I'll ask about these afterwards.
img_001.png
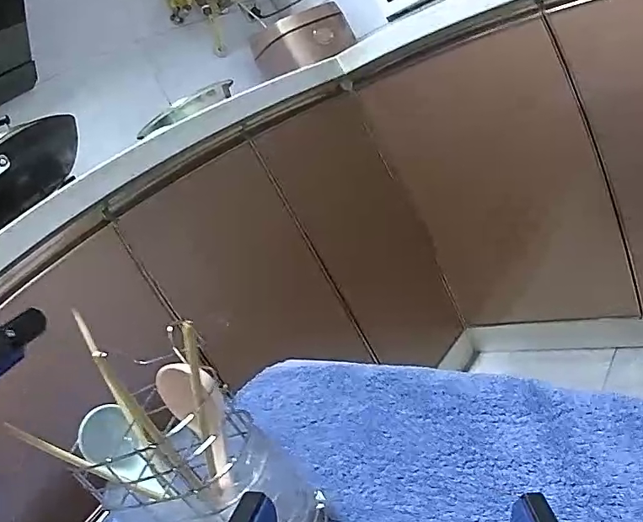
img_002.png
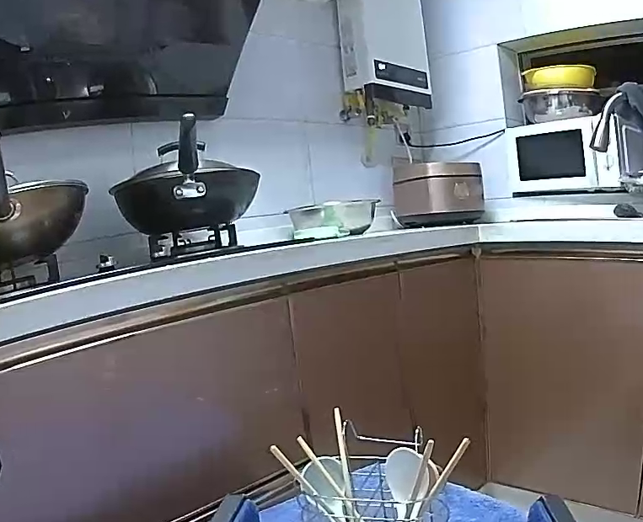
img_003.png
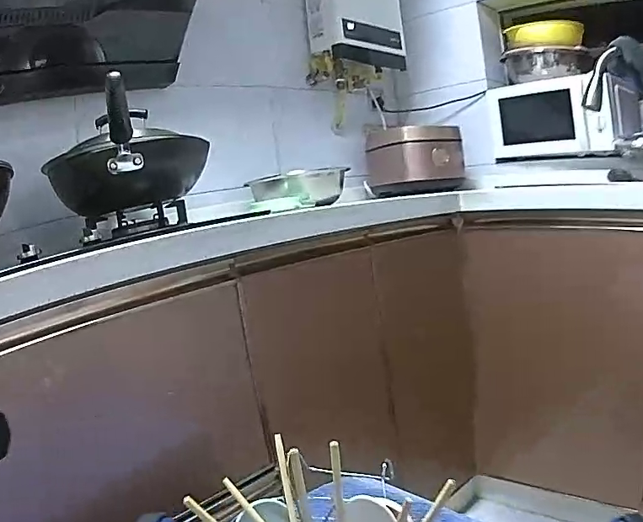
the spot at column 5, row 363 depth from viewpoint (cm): 50.6
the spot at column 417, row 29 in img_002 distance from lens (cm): 179.4
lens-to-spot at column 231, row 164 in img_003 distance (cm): 140.7
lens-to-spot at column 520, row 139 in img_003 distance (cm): 153.0
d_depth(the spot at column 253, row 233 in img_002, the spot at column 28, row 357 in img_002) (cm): 91.5
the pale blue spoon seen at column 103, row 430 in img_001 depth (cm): 34.0
